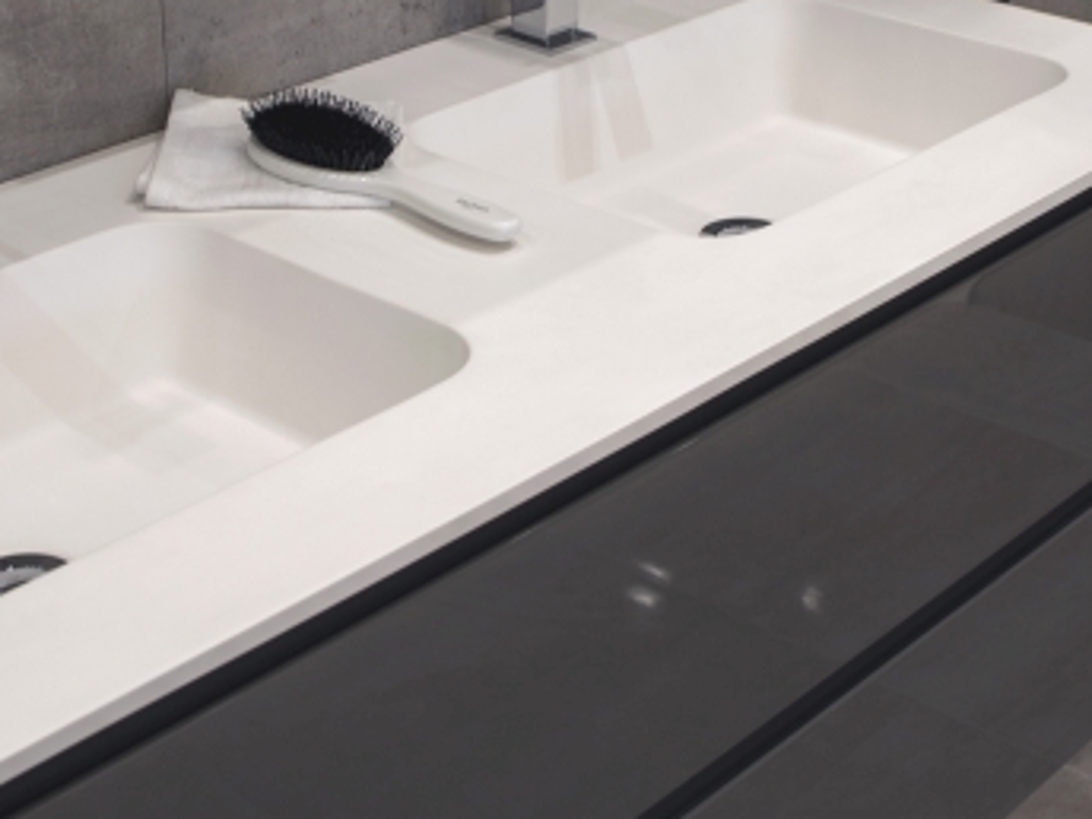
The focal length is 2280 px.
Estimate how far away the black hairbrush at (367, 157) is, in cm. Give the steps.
Edges: (246, 130), (516, 216)
True span parallel to the image plane ≈ 19.7 cm
Apparent span = sqrt((516 - 246)^2 + (216 - 130)^2) = 283 px
Distance = focal length * true span / apparent span = 2280 * 19.7 / 283 = 158.7 cm
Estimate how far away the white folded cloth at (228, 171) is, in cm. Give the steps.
Edges: (142, 202), (370, 202)
True span parallel to the image plane ≈ 15.8 cm
Apparent span = 370 - 142 = 228 px
Distance = focal length * true span / apparent span = 2280 * 15.8 / 228 = 158.0 cm
